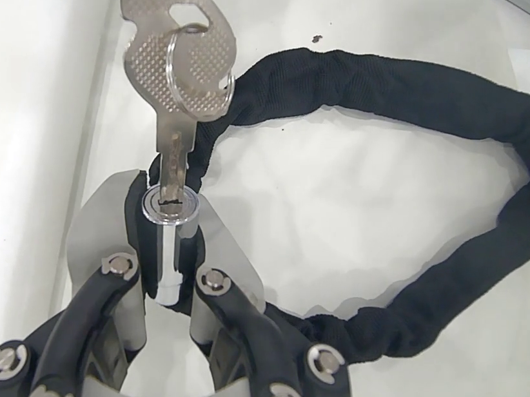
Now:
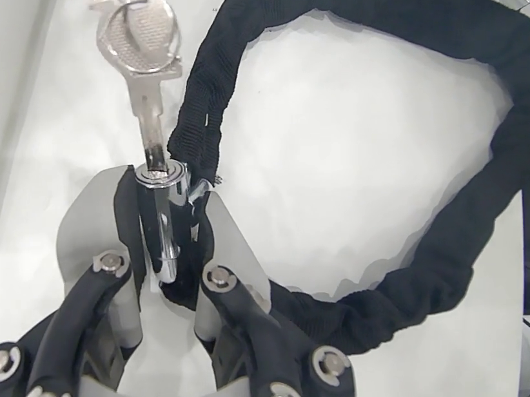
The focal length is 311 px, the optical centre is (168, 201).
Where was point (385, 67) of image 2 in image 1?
[396, 151]
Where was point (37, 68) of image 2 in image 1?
[80, 181]
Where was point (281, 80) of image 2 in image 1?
[295, 174]
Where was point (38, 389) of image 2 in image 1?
on the gripper
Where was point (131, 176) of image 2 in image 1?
moved
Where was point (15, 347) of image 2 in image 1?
on the gripper
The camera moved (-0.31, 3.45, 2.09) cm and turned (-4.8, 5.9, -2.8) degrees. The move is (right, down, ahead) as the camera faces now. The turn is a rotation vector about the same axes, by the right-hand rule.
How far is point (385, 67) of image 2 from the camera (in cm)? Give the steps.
Match in image 1: (396, 151)
Lens distortion: too large to triangulate
Depth ≈ 16.0 cm
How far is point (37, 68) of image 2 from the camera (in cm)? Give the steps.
Match in image 1: (80, 181)
Lens distortion: small
Corrected for the turn = (80, 181) rotated by (4.8, -5.9, 2.8) degrees = (45, 148)
Disparity in y = 148 − 68 = 80 px
Pixels from centre = 148 − 201 = -53 px
Depth = (focal length × move down − pixels from centre × move ahead) / disparity = (311 × 3.45 − (-53) × 2.09) / 80 = (1072.95 − (-110.77)) / 80 = 1183.72 / 80 = 14.8 cm
